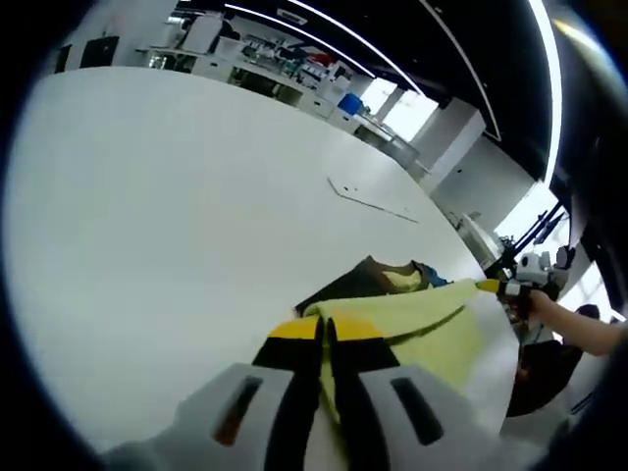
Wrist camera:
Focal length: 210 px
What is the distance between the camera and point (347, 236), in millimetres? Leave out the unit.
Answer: 285
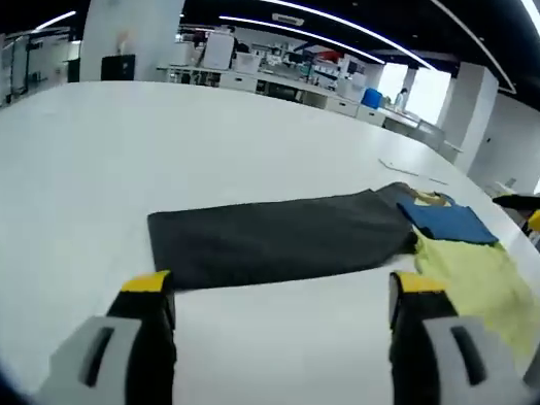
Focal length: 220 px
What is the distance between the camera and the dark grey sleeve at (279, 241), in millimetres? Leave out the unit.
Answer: 213
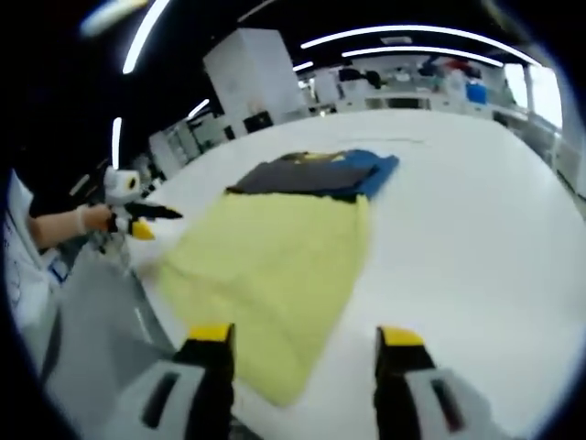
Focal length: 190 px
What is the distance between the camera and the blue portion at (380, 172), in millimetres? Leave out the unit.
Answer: 277
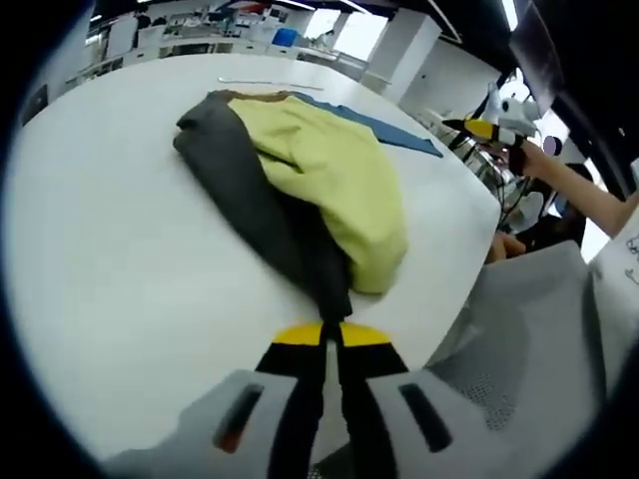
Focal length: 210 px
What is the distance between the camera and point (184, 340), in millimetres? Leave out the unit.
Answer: 90
